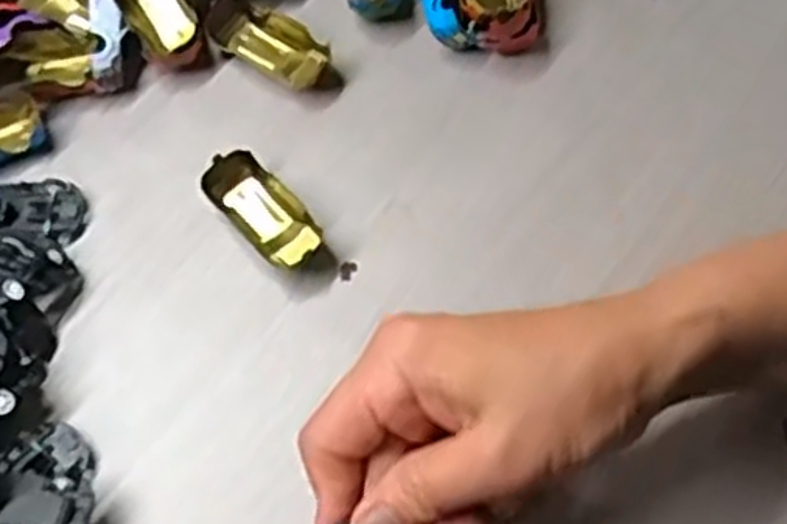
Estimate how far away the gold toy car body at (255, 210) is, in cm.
42.9
